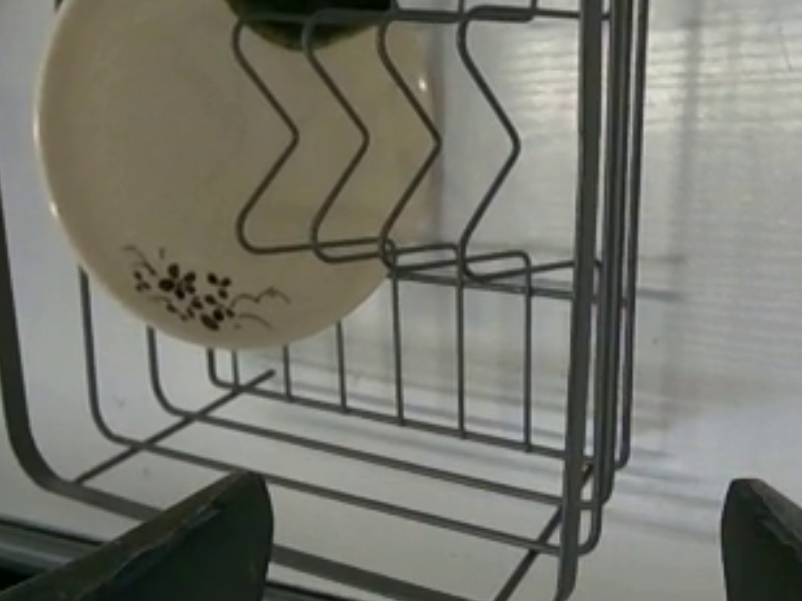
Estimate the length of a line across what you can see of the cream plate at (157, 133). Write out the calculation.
Actual size ~ 13.0 cm
Edges: (54, 38), (378, 236)
Apparent size = sqrt((378 - 54)**2 + (236 - 38)**2) = 380 px
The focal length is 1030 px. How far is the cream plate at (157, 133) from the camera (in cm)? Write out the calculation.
Distance = focal length * actual size / apparent size = 1030 * 13.0 / 380 = 35.2 cm
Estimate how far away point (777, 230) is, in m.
0.348
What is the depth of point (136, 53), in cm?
32.2
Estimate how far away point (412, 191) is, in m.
0.368
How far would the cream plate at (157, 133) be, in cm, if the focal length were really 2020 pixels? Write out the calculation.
Distance = focal length * actual size / apparent size = 2020 * 13.0 / 380 = 69.1 cm
